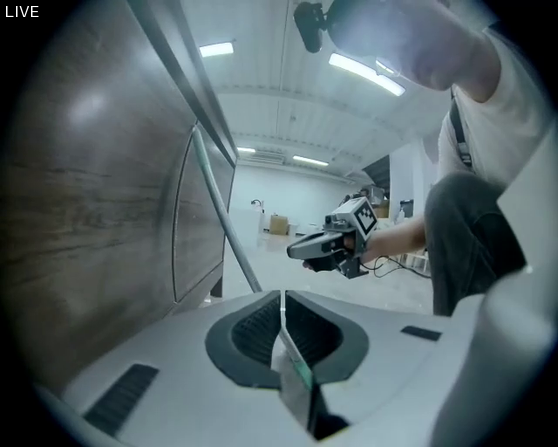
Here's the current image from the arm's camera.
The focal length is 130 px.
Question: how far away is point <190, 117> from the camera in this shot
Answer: approx. 0.7 ft

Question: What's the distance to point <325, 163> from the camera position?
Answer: approx. 14.0 ft

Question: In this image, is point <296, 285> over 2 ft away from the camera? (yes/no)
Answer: yes

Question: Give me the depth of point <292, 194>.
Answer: approx. 17.4 ft

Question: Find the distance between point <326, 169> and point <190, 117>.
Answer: approx. 18.8 ft

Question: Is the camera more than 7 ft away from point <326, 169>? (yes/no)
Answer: yes

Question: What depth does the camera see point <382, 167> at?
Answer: approx. 11.8 ft

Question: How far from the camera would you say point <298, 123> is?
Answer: approx. 9.7 ft

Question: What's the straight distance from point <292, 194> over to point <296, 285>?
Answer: approx. 15.4 ft

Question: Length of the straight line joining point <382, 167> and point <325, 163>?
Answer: approx. 6.4 ft

